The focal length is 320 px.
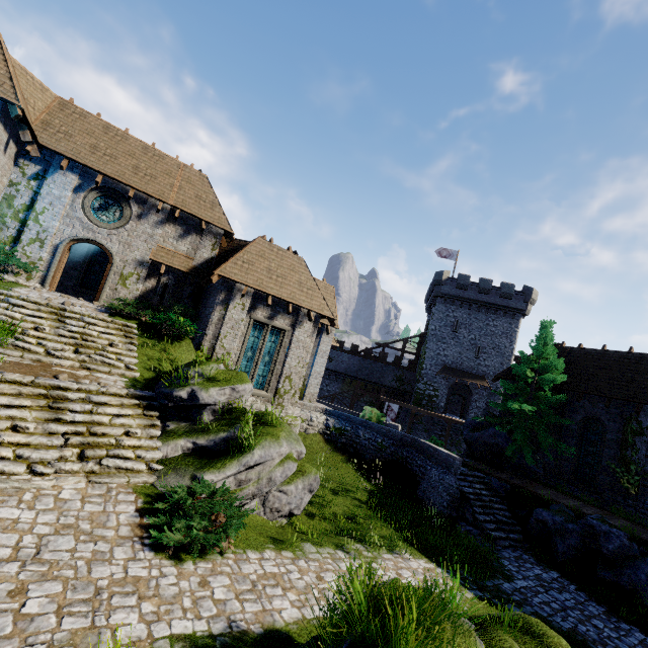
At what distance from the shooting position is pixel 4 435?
7152mm

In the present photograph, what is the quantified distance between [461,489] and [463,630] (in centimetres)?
1193

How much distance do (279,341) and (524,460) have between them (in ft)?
51.6

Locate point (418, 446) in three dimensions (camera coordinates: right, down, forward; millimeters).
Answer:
(5332, 6872, 18250)

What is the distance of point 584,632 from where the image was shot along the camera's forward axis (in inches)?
357

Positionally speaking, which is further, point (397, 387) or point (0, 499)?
point (397, 387)

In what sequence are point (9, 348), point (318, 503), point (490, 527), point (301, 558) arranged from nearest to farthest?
point (301, 558), point (9, 348), point (318, 503), point (490, 527)

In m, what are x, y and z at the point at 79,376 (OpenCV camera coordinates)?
(-7.60, 1.62, 10.07)

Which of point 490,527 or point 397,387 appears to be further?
point 397,387

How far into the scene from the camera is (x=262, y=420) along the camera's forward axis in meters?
10.7

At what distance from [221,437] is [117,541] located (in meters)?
3.60

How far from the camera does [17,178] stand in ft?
45.7

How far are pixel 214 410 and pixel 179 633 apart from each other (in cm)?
600

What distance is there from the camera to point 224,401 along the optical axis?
1093cm

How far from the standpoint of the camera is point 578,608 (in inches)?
403

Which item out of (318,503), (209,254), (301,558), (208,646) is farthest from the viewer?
(209,254)

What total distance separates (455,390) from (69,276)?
38498 mm

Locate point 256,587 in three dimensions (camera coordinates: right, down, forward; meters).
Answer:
(-1.35, 5.29, 6.49)

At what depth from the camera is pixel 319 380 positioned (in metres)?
22.3

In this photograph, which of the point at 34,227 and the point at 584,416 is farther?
the point at 584,416

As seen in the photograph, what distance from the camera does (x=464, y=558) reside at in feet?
37.5

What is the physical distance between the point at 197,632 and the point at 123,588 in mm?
1459

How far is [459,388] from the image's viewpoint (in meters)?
39.2
